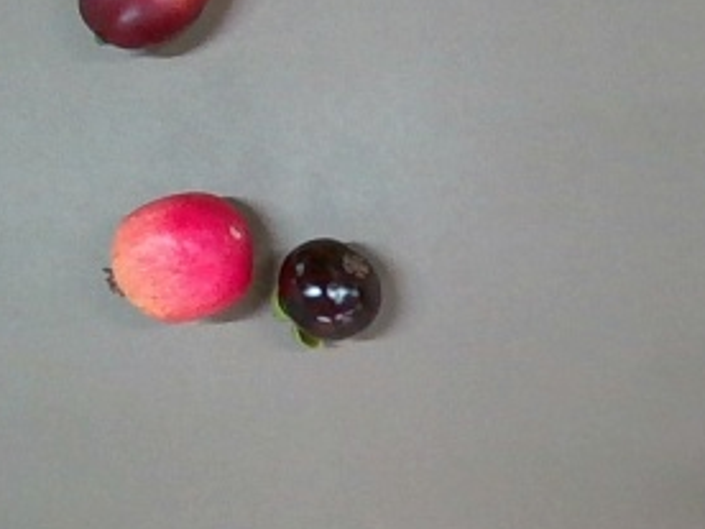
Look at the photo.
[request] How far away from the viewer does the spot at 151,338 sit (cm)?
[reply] ~66.3 centimeters
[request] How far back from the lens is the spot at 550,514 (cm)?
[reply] ~61.0 centimeters
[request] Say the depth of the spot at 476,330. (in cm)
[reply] ~61.7 centimeters
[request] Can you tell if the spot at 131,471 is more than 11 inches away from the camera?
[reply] Yes
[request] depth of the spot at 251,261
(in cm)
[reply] ~61.4 centimeters
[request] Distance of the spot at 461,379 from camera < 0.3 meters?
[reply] No
